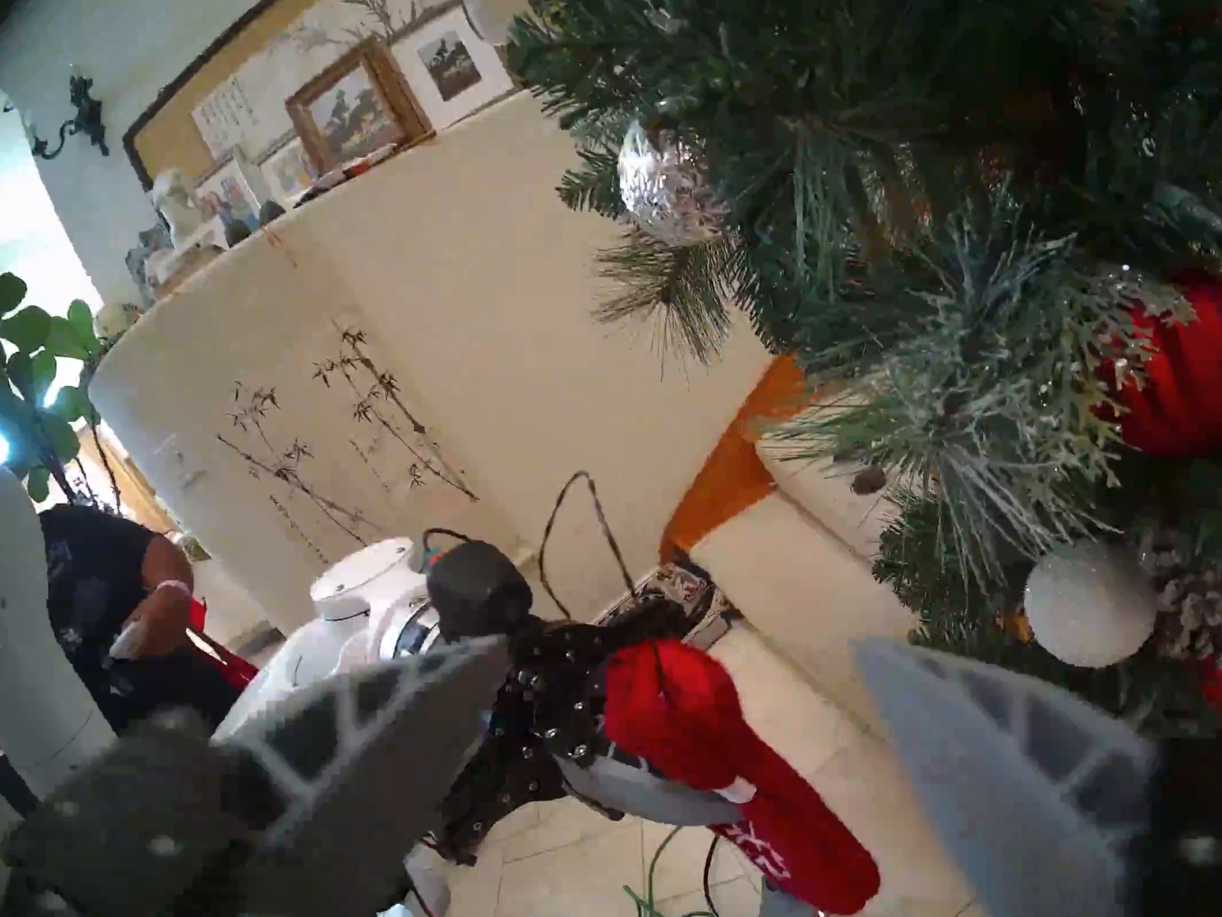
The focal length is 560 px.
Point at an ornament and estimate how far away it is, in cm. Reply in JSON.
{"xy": [667, 197], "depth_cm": 27.2}
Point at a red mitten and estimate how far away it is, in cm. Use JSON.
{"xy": [672, 710], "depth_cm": 14.8}
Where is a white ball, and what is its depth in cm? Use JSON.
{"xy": [1087, 598], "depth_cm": 25.9}
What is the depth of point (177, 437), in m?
1.224
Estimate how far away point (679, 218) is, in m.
0.281
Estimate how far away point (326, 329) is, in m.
1.299
